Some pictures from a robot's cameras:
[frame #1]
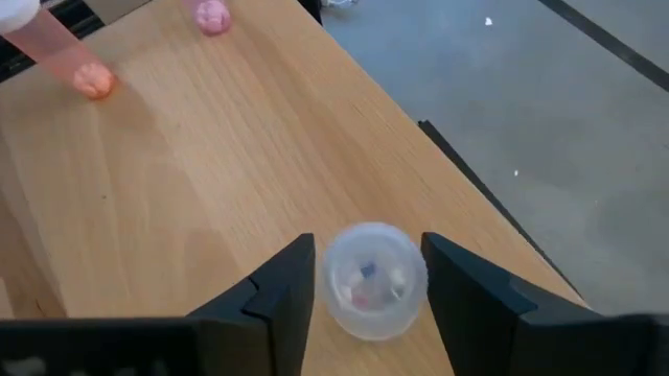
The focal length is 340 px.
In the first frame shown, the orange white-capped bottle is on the left.
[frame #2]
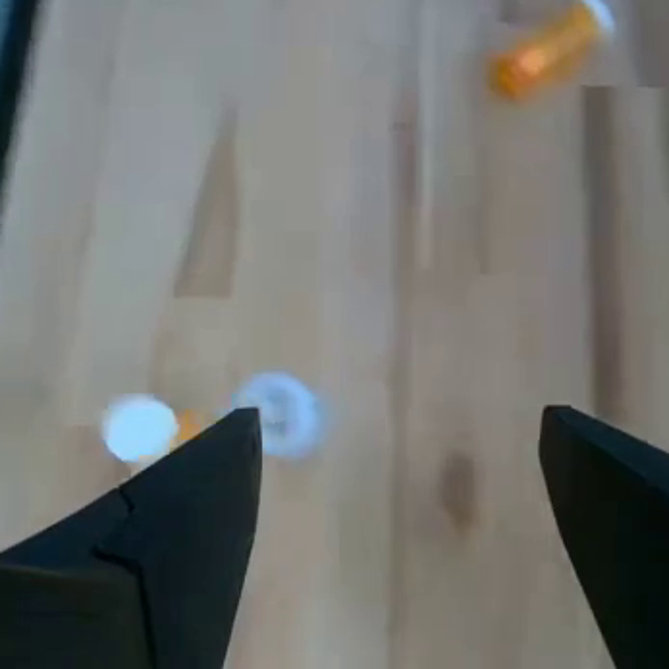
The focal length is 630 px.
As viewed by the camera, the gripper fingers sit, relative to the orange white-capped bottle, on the left.
